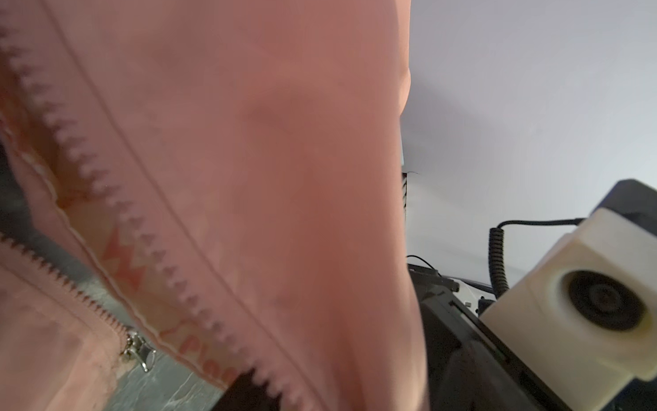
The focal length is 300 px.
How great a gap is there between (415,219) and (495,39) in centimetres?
41.5

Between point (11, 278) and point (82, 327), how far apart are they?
0.032 m

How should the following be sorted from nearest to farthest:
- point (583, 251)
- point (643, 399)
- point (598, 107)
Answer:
point (583, 251)
point (643, 399)
point (598, 107)

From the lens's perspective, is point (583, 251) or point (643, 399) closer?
point (583, 251)

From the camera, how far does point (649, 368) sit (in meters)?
0.074

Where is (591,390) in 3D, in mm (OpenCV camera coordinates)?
(98, 64, 102)

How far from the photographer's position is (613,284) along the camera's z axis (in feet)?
0.251

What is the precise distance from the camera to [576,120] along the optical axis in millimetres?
505

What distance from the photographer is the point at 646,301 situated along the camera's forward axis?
0.070 metres

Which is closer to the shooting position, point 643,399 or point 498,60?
point 643,399

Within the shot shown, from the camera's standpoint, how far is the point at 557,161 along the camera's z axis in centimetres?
55.0

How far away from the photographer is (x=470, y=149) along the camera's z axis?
0.614m

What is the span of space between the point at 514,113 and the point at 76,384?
0.665 metres

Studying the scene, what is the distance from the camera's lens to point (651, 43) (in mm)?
412

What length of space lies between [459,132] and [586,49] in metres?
0.247

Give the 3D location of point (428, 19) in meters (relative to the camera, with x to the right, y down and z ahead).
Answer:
(0.191, -0.331, 0.535)

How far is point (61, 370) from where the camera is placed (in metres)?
0.132

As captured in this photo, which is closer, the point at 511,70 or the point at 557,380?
the point at 557,380

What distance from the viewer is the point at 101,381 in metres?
0.155

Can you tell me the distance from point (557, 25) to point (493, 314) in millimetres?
566

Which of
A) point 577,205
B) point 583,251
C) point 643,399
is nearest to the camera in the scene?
point 583,251

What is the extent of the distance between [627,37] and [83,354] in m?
0.728

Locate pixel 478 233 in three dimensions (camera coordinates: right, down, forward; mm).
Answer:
(371, 62, 697)
